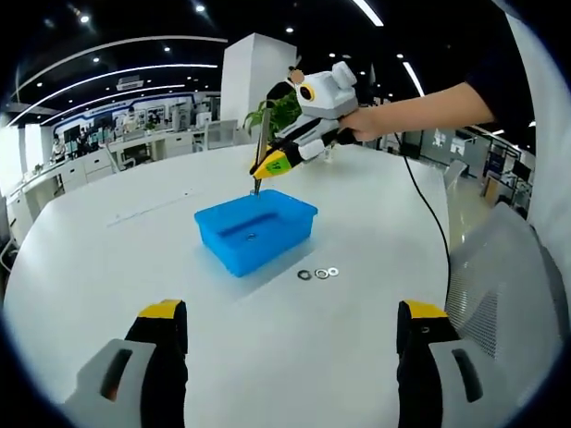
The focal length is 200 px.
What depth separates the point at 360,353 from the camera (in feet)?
0.492

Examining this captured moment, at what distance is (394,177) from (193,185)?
2.597 ft

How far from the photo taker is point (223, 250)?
0.769ft

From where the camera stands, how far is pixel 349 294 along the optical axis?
0.224 m

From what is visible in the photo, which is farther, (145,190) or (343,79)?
(145,190)

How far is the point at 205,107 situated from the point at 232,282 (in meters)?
6.271

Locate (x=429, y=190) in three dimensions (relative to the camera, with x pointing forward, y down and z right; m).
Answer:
(0.657, -0.100, 0.607)

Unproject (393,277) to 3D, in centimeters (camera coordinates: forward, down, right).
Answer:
(24.8, 9.5, 16.0)

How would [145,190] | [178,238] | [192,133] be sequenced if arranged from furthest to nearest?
[192,133], [145,190], [178,238]

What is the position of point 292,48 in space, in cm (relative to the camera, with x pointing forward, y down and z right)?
(279.4, -323.0, 11.5)

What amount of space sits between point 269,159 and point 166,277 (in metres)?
0.215

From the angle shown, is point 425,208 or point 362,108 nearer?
point 362,108

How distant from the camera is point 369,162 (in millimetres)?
1010

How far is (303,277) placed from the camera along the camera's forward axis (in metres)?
0.251

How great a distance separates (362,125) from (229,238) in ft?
0.903

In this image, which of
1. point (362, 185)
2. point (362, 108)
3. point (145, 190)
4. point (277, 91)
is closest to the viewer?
point (362, 108)

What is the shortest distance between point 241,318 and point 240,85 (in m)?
3.577

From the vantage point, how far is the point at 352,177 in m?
0.686

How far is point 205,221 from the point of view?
0.298 meters

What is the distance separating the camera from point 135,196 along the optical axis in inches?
17.63

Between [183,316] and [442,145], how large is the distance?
20.597 feet

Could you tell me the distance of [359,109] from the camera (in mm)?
246

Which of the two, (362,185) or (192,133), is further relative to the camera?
(192,133)
